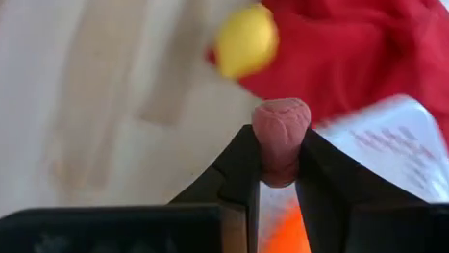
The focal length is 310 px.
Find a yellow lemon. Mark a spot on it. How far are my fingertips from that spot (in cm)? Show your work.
Where the fingertips would meet: pixel (283, 139), depth ~ 10.9 cm
Yellow lemon: pixel (247, 38), depth ~ 22.6 cm
Ahead = object depth - fingertip depth = 22.6 - 10.9 = 11.7 cm
Right of the fingertips ~ -1.5 cm
Down from the fingertips ~ -5.2 cm
Total distance = sqrt(ahead**2 + right**2 + down**2) = sqrt(11.7**2 + (-1.5)**2 + (-5.2)**2) = 12.9 cm
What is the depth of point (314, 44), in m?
0.267
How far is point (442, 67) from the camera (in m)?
0.326
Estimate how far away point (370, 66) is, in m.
0.299
